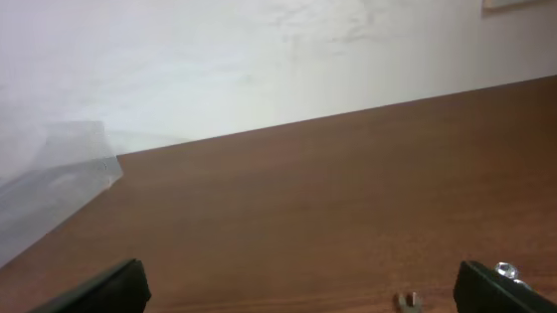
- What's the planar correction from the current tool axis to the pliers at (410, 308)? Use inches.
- Shift 3.5 inches to the right and 5.7 inches down.
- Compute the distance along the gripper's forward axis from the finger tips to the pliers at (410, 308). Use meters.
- Still 0.110 meters.
